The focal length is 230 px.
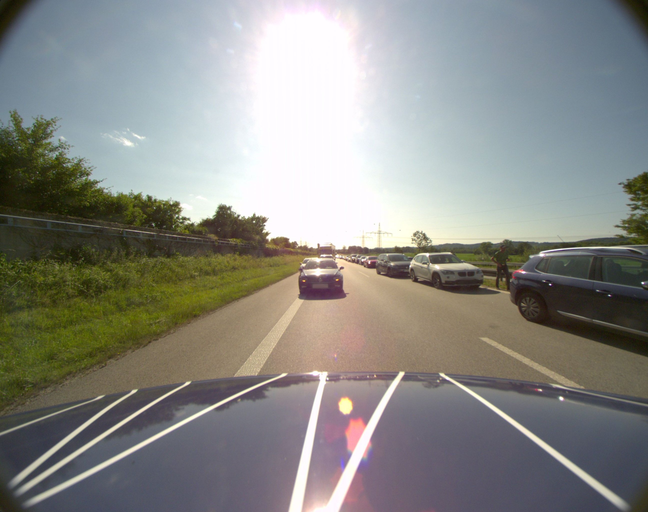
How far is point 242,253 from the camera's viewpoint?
72.9 feet

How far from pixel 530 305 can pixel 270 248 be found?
29.9 meters

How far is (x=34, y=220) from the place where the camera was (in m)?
6.74

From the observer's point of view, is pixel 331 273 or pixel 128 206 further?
pixel 128 206

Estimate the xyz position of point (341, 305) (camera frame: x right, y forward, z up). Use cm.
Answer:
(53, 753, -156)

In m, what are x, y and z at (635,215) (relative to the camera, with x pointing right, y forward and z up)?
(25.76, 18.90, 3.54)

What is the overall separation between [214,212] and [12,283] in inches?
770

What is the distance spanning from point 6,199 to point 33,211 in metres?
0.81

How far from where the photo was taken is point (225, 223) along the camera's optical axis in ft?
79.0

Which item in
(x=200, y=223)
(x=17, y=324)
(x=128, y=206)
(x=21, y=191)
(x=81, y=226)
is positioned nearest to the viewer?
(x=17, y=324)

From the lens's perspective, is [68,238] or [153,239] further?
[153,239]

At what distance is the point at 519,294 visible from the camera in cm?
502

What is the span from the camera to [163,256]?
39.5 ft

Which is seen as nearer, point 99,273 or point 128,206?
point 99,273

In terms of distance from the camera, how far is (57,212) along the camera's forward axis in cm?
801

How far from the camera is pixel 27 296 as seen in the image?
18.1 ft

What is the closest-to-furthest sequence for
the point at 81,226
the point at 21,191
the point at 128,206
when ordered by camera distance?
the point at 21,191 < the point at 81,226 < the point at 128,206

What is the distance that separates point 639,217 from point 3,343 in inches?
1330

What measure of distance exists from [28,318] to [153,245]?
21.7 ft

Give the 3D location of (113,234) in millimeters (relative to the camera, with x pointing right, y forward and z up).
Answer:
(-8594, 9235, 990)

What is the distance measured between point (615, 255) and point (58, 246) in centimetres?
1439

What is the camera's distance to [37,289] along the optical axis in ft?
19.4

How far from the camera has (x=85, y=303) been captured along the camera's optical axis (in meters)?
6.56
